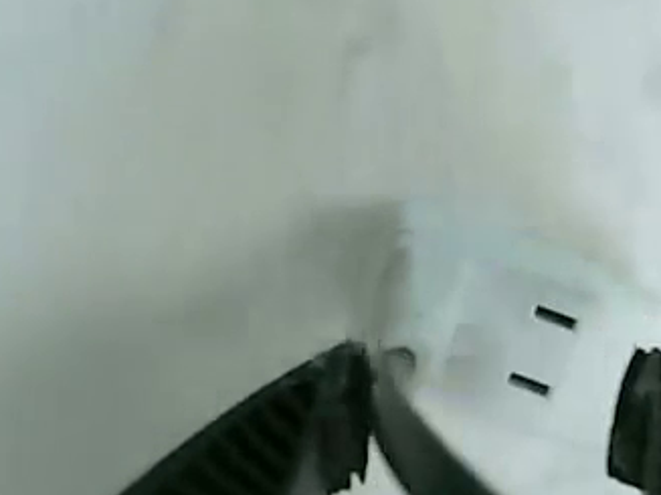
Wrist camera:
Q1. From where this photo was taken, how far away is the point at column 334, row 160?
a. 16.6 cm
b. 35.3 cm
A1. a

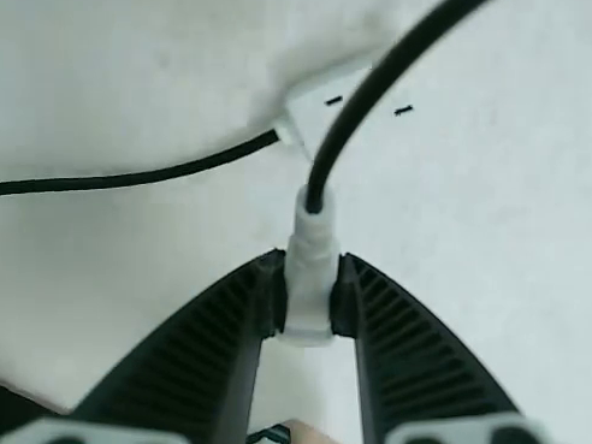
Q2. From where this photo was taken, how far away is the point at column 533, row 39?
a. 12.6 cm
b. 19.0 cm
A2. b

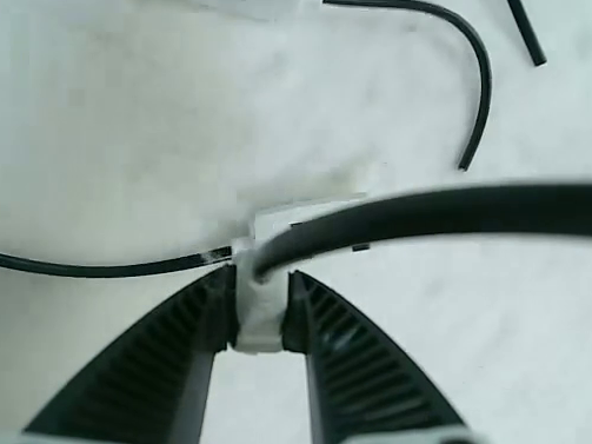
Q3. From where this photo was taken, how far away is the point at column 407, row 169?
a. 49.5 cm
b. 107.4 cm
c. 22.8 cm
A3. c

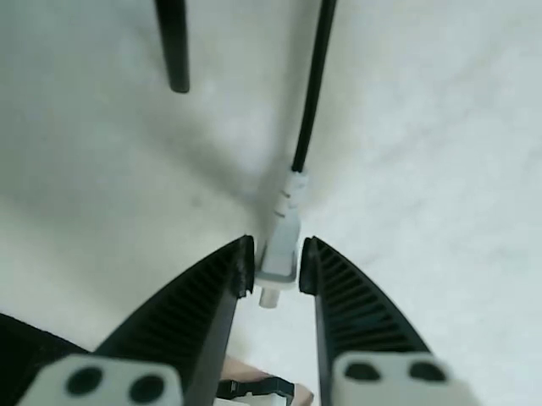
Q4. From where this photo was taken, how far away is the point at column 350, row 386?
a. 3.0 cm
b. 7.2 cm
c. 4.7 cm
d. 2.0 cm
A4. b

